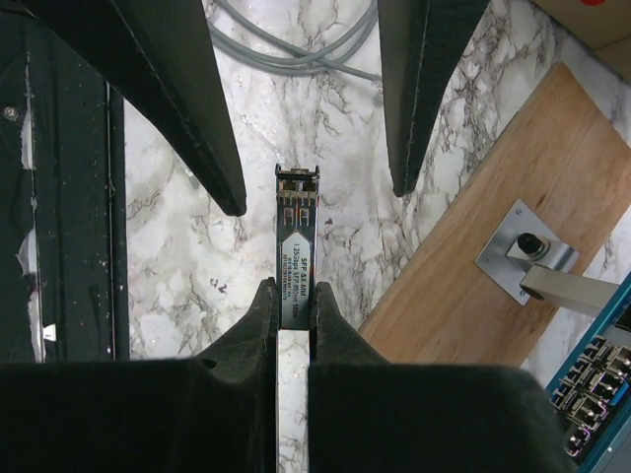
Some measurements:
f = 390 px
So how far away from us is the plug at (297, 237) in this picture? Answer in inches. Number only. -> 4.9
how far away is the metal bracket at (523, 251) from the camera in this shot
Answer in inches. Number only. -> 17.8
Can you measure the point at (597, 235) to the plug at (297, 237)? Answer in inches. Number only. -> 22.1
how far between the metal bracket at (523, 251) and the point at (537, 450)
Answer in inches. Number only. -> 18.9
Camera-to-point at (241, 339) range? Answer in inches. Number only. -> 3.5
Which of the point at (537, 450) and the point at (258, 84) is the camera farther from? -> point at (258, 84)
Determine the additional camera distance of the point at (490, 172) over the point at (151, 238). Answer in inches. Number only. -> 3.2
